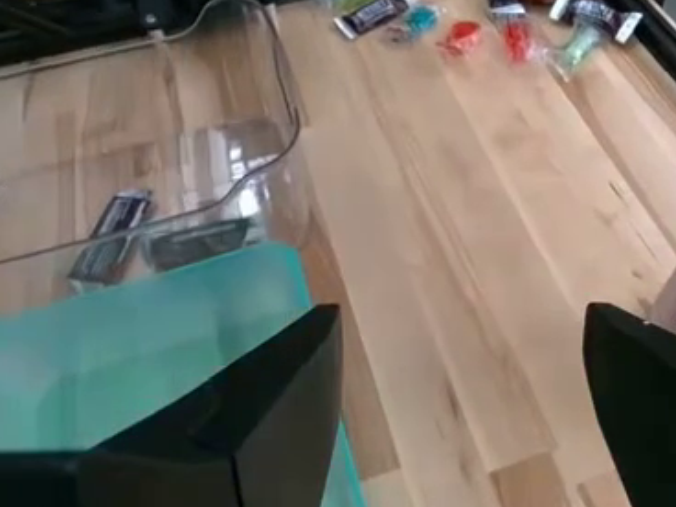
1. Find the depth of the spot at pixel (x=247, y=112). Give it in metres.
It's about 0.512 m away.
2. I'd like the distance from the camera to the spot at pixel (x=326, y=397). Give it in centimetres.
About 9.4 cm from the camera.
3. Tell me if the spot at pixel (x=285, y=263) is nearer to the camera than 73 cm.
yes
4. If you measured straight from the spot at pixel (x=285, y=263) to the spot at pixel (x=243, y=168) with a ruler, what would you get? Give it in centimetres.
Around 14.7 cm.
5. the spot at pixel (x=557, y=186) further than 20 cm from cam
yes
